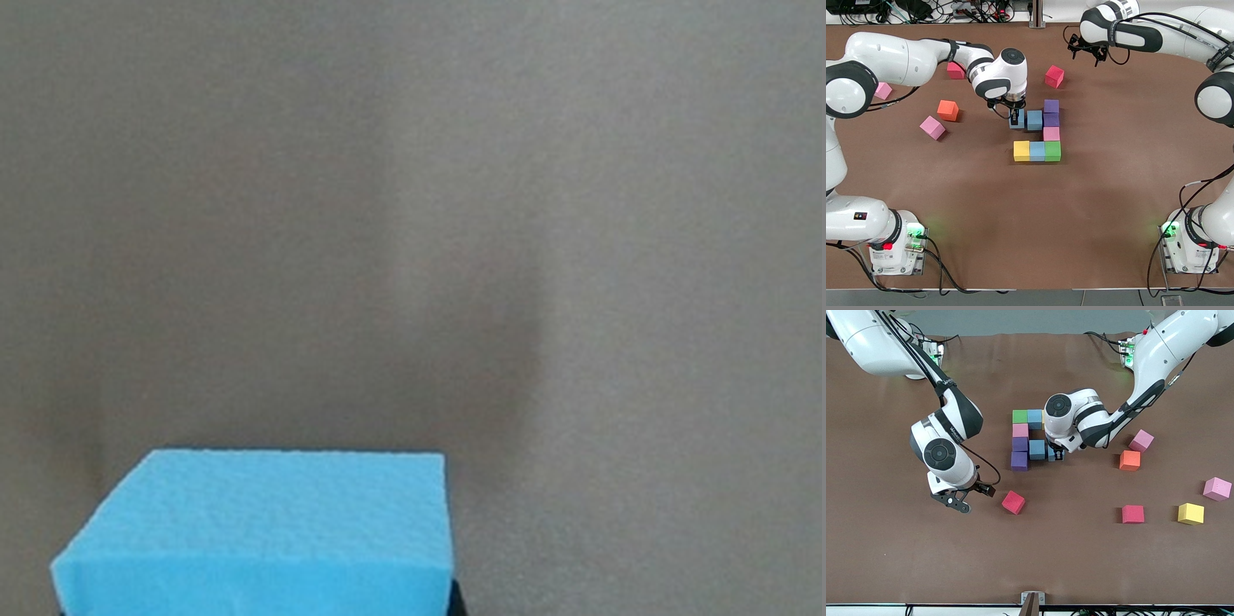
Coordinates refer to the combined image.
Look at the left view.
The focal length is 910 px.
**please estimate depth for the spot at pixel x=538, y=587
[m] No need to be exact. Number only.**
0.19

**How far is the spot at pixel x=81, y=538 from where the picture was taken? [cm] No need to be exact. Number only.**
13

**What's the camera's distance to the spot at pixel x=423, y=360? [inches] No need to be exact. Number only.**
7

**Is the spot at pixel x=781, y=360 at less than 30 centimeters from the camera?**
Yes.

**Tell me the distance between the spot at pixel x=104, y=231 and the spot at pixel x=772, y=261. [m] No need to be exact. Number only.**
0.13

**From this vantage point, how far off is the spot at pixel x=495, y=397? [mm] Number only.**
188

